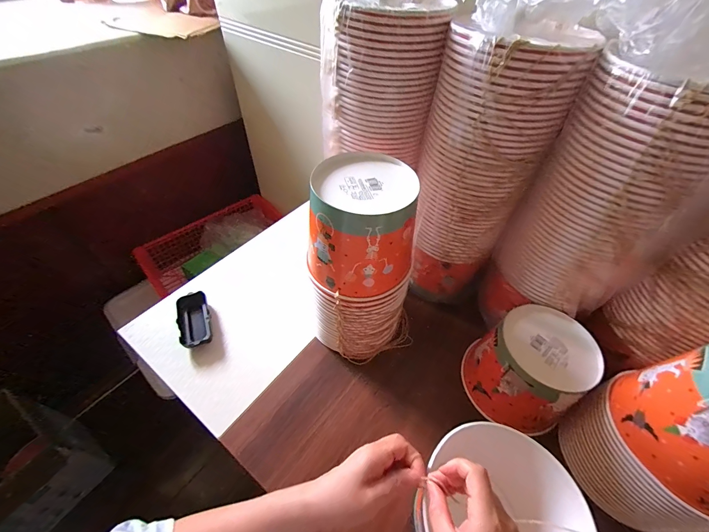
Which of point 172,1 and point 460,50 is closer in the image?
point 460,50

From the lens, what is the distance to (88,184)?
2.571 feet

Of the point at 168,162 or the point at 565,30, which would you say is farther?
the point at 168,162

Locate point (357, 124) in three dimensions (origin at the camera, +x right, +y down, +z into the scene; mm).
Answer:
(5, -209, 459)

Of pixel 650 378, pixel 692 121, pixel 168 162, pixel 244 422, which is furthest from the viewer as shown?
pixel 168 162

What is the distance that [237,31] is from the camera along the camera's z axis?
948 millimetres

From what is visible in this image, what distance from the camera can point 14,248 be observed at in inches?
28.38

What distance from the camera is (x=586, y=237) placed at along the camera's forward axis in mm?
376

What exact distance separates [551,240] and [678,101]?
182 millimetres

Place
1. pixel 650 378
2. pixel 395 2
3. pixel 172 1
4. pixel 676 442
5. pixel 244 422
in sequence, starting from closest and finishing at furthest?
pixel 676 442
pixel 650 378
pixel 395 2
pixel 244 422
pixel 172 1

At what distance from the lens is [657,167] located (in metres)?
0.302

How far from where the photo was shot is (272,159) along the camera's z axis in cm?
127.9

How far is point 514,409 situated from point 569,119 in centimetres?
38.8

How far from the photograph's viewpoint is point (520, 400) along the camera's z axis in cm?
43.1

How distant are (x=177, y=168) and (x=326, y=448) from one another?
912mm

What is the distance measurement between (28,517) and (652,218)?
1.441 meters

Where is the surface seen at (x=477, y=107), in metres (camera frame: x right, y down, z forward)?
(0.144, -0.184, 0.361)

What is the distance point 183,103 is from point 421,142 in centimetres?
91.9

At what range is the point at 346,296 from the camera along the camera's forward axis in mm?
421

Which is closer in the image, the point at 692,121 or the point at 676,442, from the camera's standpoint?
the point at 692,121

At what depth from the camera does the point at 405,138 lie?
18.65 inches

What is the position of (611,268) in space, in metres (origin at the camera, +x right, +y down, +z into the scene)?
(0.313, 0.003, 0.377)

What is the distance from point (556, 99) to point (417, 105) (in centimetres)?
16.9
